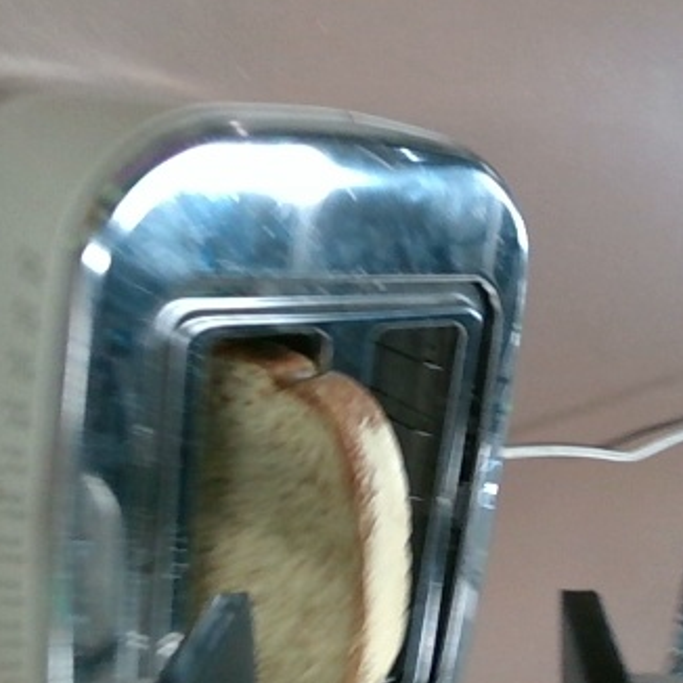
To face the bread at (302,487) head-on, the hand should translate 1.2 inches left and 0.5 inches up.
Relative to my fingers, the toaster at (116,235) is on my left.
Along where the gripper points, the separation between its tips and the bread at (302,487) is 2.0 inches.
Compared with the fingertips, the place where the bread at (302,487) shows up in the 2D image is higher.
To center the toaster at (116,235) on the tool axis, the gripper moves 2.6 inches left and 3.1 inches up.
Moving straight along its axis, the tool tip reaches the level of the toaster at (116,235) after 1.1 inches.
